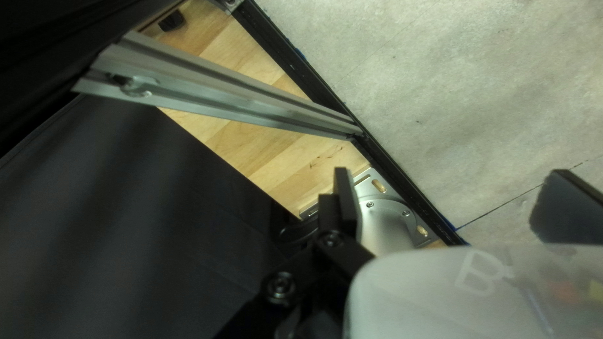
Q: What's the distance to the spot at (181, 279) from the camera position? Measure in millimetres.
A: 434 millimetres.
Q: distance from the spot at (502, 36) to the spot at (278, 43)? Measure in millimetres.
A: 227 millimetres.
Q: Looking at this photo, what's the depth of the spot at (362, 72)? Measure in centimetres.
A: 35.7 centimetres.
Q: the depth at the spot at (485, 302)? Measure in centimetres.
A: 6.8 centimetres.
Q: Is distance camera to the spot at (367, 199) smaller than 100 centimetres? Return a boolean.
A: True
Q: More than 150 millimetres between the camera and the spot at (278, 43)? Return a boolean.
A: True
